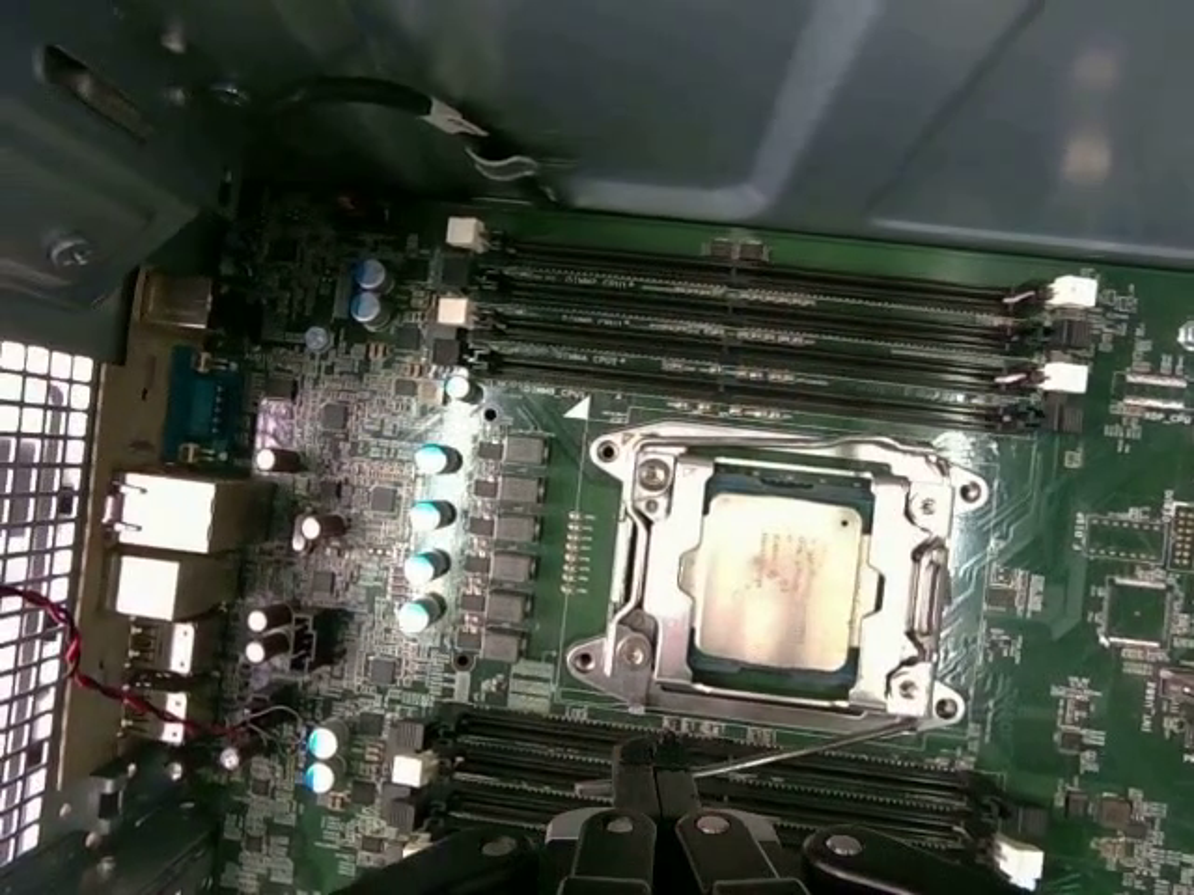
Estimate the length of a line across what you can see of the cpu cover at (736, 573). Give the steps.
Actual size ≈ 8.4 cm
Endpoints: (614, 564), (947, 589)
Size in pixels = √((947 − 614)² + (589 − 564)²) = 334 px
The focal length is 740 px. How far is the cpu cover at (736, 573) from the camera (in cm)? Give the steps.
Distance = focal length × actual size ÷ size in pixels = 740 × 8.4 ÷ 334 = 18.6 cm
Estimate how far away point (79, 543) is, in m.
0.167
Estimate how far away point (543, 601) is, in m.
0.196
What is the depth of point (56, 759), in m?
0.167
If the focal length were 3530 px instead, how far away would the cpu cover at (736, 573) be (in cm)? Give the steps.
Distance = focal length × actual size ÷ size in pixels = 3530 × 8.4 ÷ 334 = 88.8 cm
